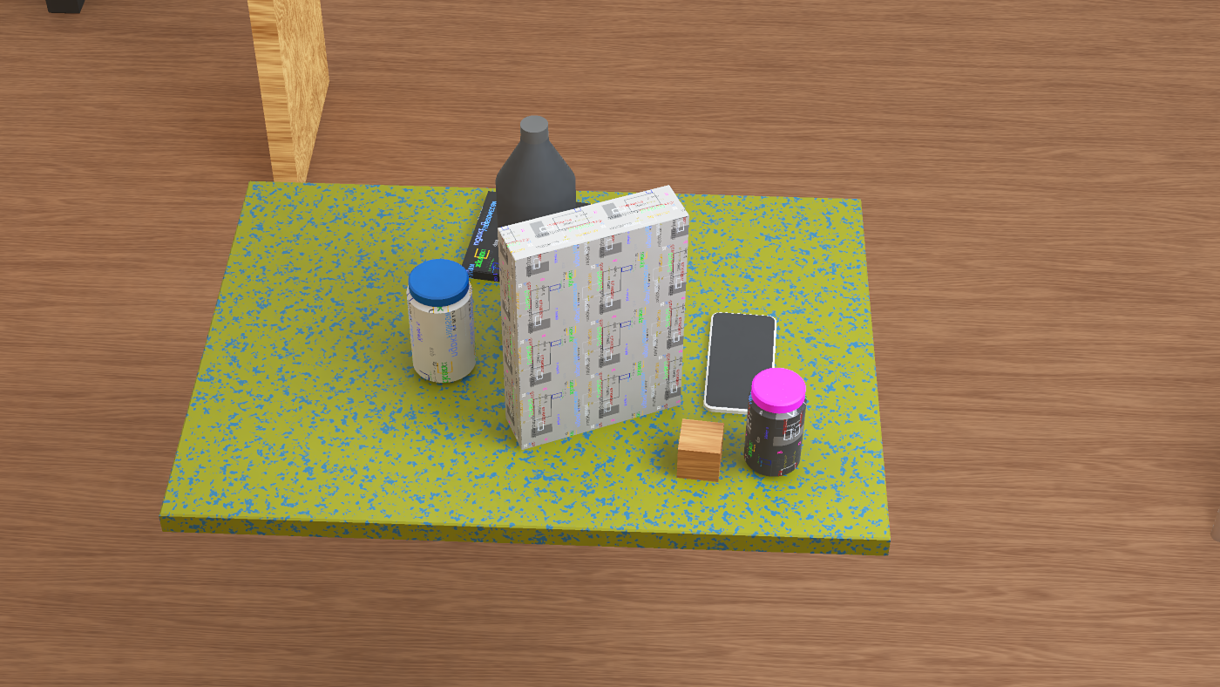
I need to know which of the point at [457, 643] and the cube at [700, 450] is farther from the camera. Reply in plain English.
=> The point at [457, 643] is deeper.
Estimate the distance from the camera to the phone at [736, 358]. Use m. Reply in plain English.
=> Maybe 2.24 meters.
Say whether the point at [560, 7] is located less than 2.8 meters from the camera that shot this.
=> Nope
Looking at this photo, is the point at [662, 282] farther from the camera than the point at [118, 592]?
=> Nope
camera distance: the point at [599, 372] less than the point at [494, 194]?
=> Yep
